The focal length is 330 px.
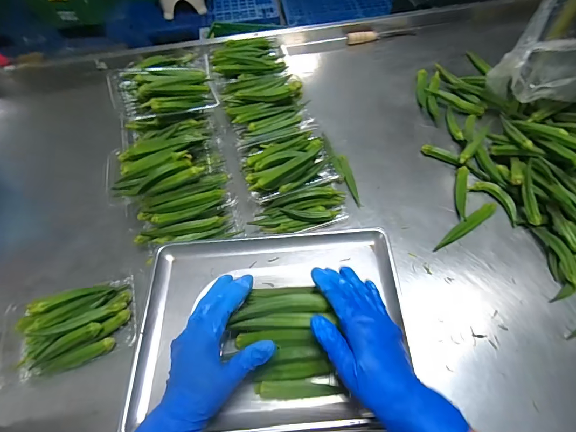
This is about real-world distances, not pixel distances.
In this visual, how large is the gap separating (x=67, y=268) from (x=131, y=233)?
16.0 centimetres

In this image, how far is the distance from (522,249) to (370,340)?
439 mm

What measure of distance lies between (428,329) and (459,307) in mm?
68

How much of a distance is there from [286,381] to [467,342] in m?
0.305

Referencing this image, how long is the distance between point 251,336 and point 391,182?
438 millimetres

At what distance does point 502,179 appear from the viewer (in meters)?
0.624

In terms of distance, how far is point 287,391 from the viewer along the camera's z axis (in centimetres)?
37.5

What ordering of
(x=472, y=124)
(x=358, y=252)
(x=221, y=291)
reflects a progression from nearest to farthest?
1. (x=221, y=291)
2. (x=358, y=252)
3. (x=472, y=124)

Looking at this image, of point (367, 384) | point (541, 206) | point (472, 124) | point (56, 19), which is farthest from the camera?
point (56, 19)

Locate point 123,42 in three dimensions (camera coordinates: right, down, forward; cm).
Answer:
(-105.7, -112.9, 221.7)

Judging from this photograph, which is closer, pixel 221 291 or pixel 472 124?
pixel 221 291

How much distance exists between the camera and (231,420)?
37.5cm

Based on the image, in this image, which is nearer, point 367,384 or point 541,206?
point 367,384

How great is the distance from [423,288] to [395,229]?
0.118m

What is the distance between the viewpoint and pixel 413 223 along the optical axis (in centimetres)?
61.0

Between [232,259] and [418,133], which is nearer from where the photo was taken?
[232,259]

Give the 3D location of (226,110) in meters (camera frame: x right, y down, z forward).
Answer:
(-0.129, -0.227, 0.716)

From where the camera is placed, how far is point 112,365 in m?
0.532

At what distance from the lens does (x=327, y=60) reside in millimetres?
855

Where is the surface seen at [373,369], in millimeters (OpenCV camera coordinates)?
(81, 144, 300)

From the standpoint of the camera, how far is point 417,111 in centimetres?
76.7

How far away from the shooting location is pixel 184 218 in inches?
23.63

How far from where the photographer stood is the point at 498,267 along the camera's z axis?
1.816 ft
